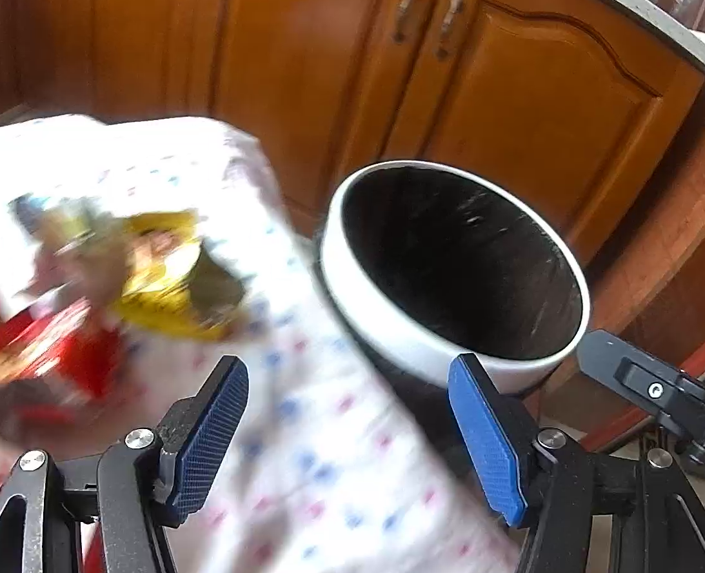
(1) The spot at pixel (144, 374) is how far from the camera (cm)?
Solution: That's 17.2 centimetres.
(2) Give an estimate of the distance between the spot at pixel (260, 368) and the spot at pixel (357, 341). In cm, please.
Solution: Estimated: 6.4 centimetres.
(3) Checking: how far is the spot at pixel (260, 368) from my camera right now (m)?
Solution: Estimated at 0.190 metres.
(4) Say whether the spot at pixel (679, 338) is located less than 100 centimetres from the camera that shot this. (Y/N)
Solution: Y
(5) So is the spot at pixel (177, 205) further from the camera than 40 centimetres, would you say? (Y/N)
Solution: N
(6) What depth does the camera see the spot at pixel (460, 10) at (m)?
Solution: Approximately 0.482 metres.
